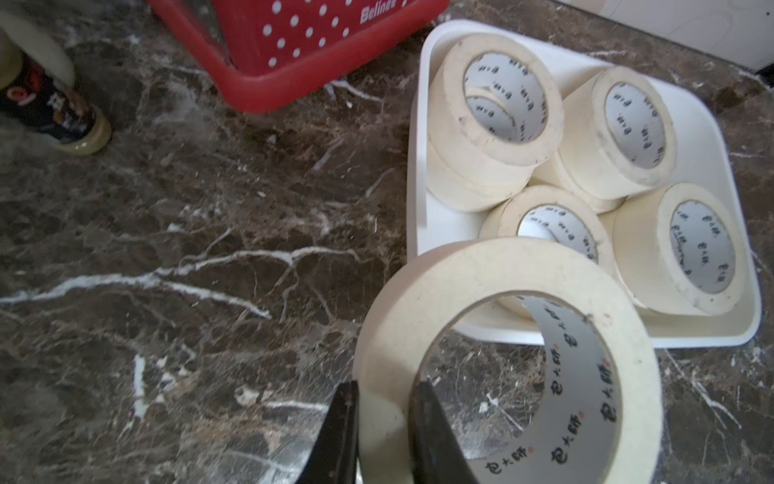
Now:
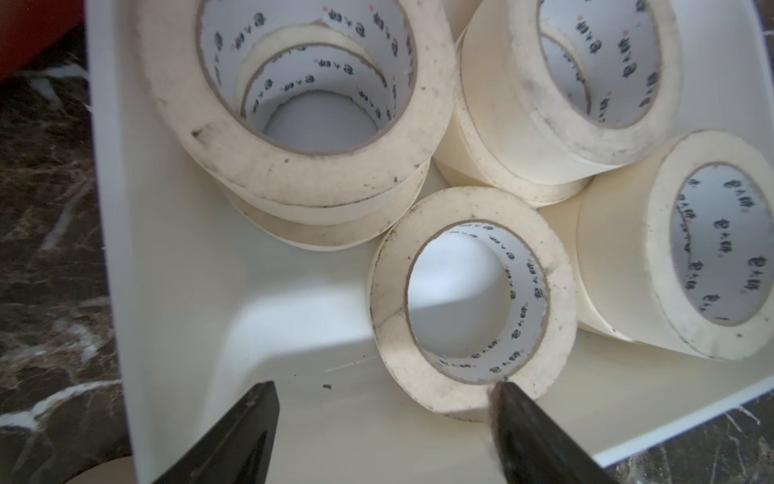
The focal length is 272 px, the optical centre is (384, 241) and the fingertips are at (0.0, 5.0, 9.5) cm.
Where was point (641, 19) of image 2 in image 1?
[655, 120]
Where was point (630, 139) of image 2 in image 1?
[648, 174]
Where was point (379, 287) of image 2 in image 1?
[503, 226]
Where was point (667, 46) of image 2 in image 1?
[668, 135]
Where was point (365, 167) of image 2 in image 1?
[524, 151]
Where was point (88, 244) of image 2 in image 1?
[334, 172]
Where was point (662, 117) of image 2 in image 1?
[666, 169]
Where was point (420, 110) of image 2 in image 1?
[548, 135]
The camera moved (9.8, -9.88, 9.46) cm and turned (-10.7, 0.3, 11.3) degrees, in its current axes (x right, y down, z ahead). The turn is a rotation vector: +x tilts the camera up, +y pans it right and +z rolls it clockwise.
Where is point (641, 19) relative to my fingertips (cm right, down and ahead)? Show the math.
Same point in image 1: (655, 120)
Lens distortion: small
Corrected for the turn = (655, 120) rotated by (10.7, -0.3, -11.3) degrees = (650, -6)
Parallax in y = -6 - 19 = -25 px
Pixels from centre = -6 - 241 = -247 px
Depth = (focal length · move down - pixels from centre · move ahead) / parallax = (272 · (-9.88) - (-247) · 9.46) / (-25) = (-2687.36 - (-2336.62)) / (-25) = -350.74 / (-25) = 14.0 cm
Right of the camera ≈ 13.3 cm
Down from the camera ≈ -10.8 cm
From the fingertips = (right, down, depth) - fingertips = (13.3, -10.8, 14.0) - (0.0, 5.0, 9.5) = (13.3, -15.8, 4.5) cm
Between the fingers? no
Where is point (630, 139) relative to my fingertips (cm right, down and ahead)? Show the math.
Same point in image 1: (648, 174)
Lens distortion: small
Corrected for the turn = (648, 174) rotated by (10.7, -0.3, -11.3) degrees = (643, 61)
Parallax in y = 61 - 139 = -78 px
Pixels from centre = 61 - 241 = -180 px
Depth = (focal length · move down - pixels from centre · move ahead) / parallax = (272 · (-9.88) - (-180) · 9.46) / (-78) = (-2687.36 - (-1702.8)) / (-78) = -984.56 / (-78) = 12.6 cm
Right of the camera ≈ 11.4 cm
Down from the camera ≈ -4.5 cm
From the fingertips = (right, down, depth) - fingertips = (11.4, -4.5, 12.6) - (0.0, 5.0, 9.5) = (11.4, -9.5, 3.1) cm
Between the fingers? no
